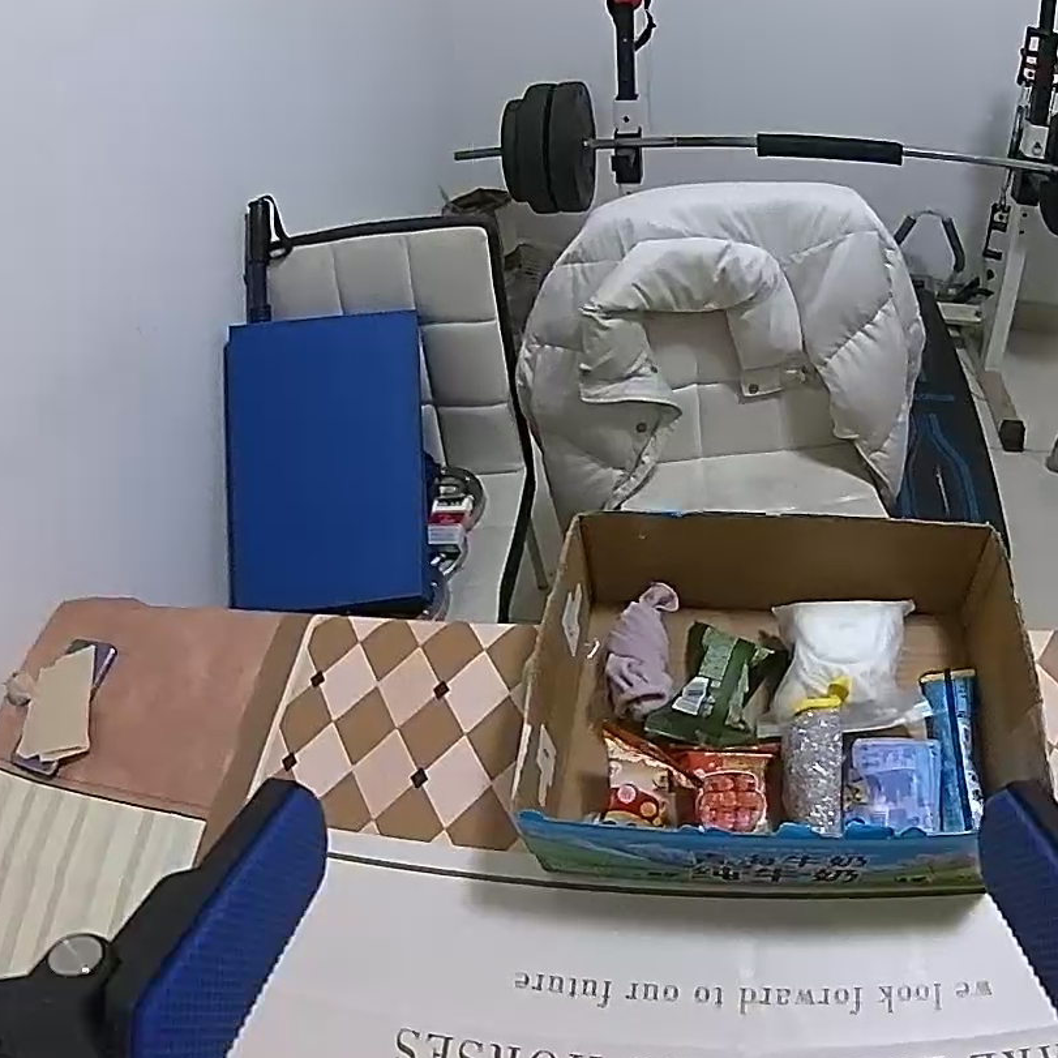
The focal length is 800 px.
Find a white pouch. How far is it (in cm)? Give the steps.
Position in the image: (839, 638)
Opposite edges: (843, 602), (847, 731)
Apparent size = √((847 - 843)² + (731 - 602)²) = 129 px
Real size ≈ 9.6 cm
Distance = focal length × real size / apparent size = 800 × 9.6 / 129 = 59.5 cm
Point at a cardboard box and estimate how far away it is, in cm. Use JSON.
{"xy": [731, 566], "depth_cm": 62.9}
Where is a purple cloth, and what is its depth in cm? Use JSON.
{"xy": [637, 650], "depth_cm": 59.2}
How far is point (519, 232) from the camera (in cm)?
190.4
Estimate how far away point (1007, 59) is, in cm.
161.2
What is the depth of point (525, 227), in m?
1.911
